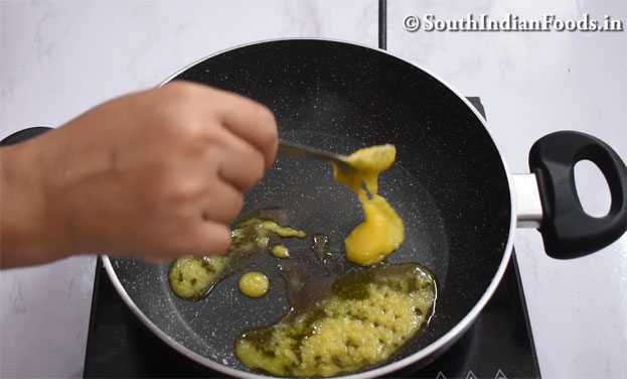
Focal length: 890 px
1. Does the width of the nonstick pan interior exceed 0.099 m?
yes
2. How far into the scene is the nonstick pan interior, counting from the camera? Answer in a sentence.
The nonstick pan interior is at a depth of 0.585 m.
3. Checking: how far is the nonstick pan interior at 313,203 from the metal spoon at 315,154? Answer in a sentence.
The real-world distance between the nonstick pan interior at 313,203 and the metal spoon at 315,154 is approximately 0.115 m.
